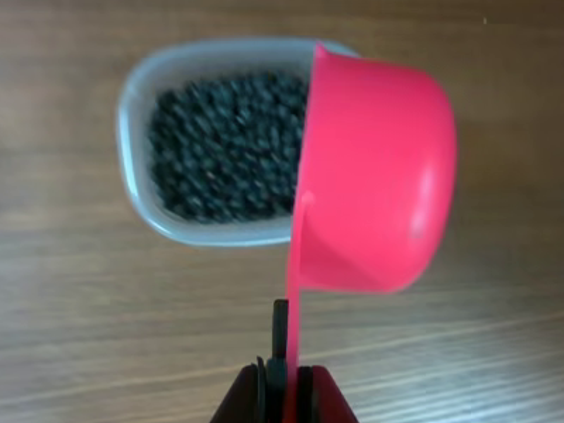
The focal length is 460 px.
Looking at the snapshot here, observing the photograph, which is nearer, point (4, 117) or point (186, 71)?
point (186, 71)

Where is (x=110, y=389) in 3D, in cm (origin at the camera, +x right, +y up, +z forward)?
(-12.5, -13.1, 33.1)

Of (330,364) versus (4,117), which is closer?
(4,117)

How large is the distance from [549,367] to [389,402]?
0.154 metres

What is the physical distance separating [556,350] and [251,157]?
32.7 centimetres

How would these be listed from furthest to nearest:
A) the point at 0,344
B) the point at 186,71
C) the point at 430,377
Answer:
the point at 430,377 > the point at 0,344 > the point at 186,71

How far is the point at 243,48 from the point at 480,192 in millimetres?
235

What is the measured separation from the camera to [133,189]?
0.874 feet

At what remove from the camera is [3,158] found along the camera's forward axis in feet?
1.043

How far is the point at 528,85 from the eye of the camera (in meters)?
0.395

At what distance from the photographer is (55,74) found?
32.4cm

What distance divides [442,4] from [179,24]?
21.5cm

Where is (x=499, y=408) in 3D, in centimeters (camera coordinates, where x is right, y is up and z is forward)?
(19.0, -17.2, 39.2)

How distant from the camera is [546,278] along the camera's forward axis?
1.309 feet

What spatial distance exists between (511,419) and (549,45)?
1.083 ft

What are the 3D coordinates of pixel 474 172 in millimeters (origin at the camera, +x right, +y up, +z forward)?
(163, 33, 386)

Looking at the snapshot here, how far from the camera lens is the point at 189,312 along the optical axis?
34.2 centimetres

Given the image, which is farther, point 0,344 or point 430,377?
point 430,377

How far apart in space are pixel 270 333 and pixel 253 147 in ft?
0.482

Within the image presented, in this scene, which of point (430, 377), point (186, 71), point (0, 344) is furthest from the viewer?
point (430, 377)

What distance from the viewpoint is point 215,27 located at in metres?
0.344

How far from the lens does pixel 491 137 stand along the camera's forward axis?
38.9cm

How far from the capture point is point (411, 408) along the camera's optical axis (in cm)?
37.6
